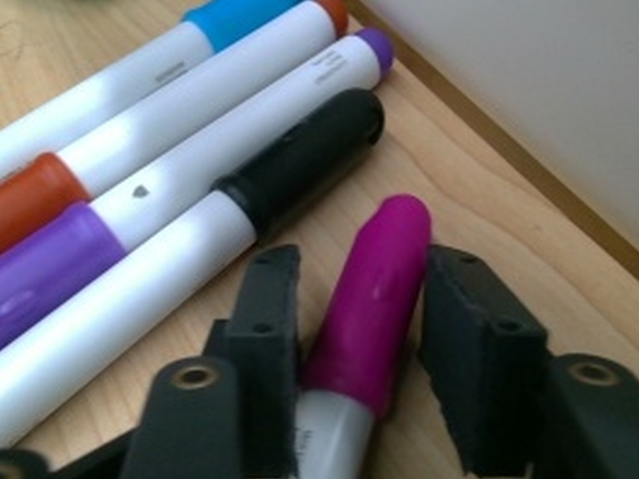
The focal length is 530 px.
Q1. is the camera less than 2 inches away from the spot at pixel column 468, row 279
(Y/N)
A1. N.

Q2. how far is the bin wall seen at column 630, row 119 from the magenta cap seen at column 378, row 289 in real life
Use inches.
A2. 2.3

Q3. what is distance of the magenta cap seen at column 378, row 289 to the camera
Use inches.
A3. 3.5

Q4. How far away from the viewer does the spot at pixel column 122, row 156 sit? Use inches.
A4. 4.7

